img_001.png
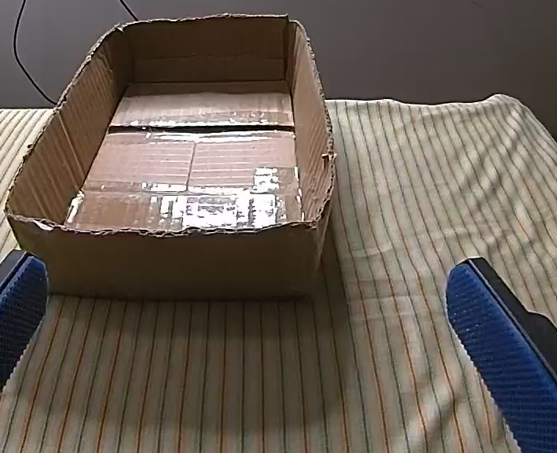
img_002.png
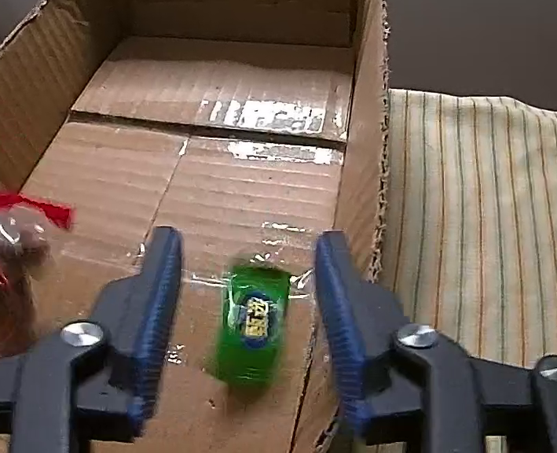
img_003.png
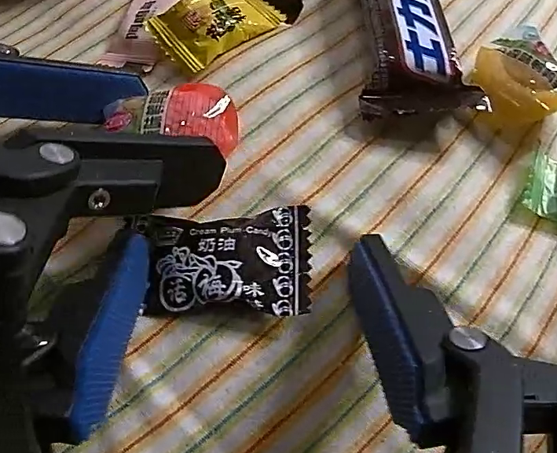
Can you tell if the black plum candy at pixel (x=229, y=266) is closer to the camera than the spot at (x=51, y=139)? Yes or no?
No

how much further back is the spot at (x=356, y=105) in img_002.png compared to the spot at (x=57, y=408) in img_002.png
0.151m

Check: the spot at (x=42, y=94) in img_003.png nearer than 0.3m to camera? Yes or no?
Yes

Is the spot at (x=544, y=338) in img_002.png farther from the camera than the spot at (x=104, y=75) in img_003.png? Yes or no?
Yes

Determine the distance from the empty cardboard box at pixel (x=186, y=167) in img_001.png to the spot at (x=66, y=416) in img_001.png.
0.199m

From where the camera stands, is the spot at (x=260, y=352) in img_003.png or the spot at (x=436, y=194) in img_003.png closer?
The spot at (x=260, y=352) in img_003.png

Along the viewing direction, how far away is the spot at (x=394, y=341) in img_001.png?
0.251m

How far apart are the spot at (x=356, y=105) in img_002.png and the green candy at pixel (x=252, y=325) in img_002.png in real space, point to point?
0.112m

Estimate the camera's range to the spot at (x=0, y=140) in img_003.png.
0.145m

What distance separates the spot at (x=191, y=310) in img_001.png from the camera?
0.263m

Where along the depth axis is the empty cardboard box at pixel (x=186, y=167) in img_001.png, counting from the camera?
0.347m

